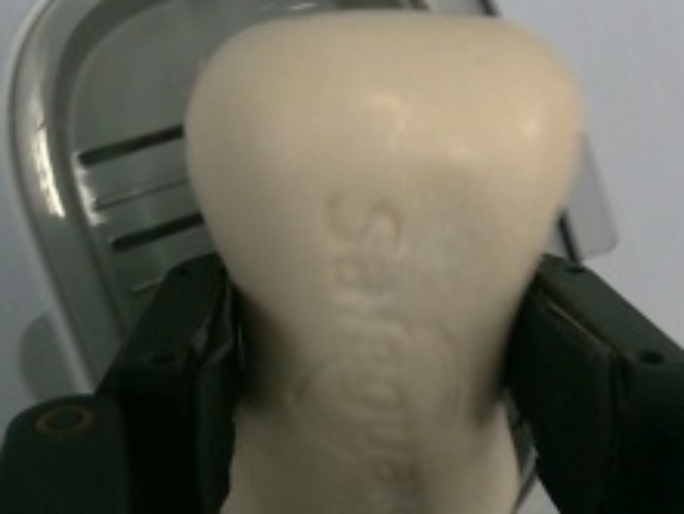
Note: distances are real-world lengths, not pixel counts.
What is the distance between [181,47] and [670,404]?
2.95 inches

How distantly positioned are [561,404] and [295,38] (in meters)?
0.054

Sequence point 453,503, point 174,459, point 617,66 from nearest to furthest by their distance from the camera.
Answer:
point 174,459 → point 453,503 → point 617,66

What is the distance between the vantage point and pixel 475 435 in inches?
3.57

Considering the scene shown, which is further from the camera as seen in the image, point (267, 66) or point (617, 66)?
point (617, 66)

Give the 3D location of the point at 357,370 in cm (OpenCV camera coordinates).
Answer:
(0.2, 1.4, 8.5)

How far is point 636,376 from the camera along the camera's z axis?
70 millimetres

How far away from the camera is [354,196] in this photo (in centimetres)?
7.6

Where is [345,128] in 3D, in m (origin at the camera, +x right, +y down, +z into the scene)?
(0.000, -0.014, 0.074)

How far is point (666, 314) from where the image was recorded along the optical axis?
18.8cm

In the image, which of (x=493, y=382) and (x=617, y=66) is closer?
(x=493, y=382)

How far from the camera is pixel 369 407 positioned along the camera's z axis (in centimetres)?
8.7

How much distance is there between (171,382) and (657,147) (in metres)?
0.163

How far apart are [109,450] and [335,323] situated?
0.031 meters

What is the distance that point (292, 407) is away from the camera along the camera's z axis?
88 millimetres

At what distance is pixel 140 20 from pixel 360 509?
7.3 centimetres

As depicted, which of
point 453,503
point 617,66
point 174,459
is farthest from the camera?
point 617,66

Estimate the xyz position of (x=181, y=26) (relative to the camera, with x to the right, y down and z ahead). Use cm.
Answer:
(-2.2, -3.2, 9.3)

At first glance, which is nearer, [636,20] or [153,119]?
[153,119]

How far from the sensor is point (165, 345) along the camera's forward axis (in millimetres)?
74

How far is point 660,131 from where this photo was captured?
7.37 inches

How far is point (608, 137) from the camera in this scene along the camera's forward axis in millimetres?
184
